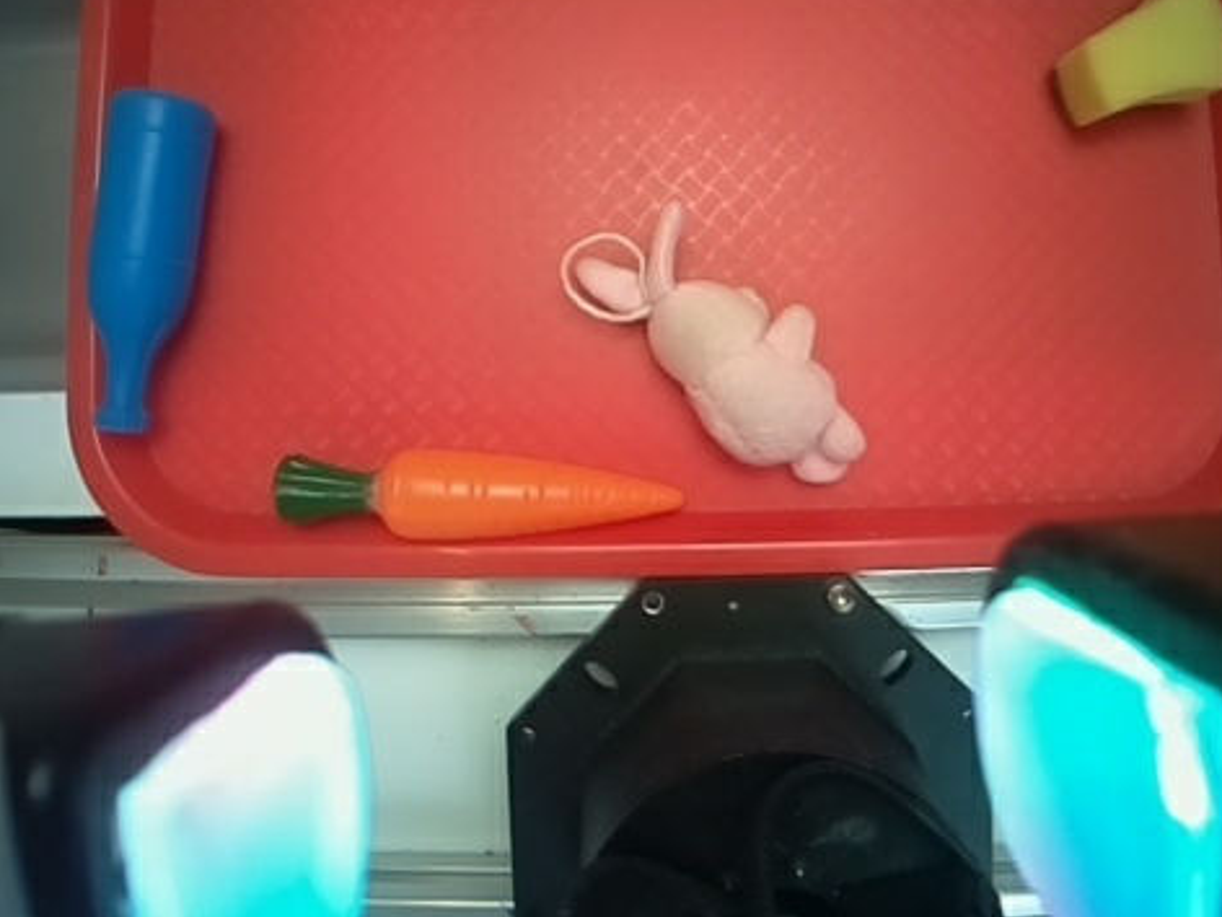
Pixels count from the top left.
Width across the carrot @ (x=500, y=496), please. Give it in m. 0.025 metres
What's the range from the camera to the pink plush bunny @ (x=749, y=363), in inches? 9.8 inches
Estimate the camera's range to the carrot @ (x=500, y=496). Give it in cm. 26.0 centimetres
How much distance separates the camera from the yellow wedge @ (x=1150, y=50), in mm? 274 millimetres
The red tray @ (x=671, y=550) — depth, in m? 0.265 metres
